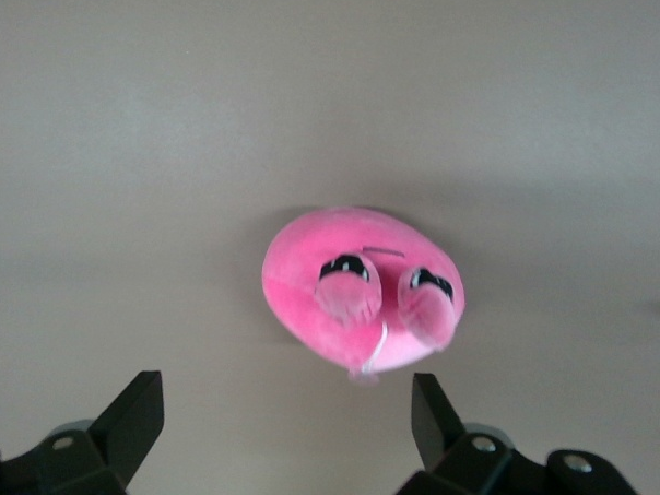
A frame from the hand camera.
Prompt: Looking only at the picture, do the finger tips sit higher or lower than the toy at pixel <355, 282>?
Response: Lower.

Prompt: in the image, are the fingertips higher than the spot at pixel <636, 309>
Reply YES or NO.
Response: NO.

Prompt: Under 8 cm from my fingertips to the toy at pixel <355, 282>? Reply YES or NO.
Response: NO.

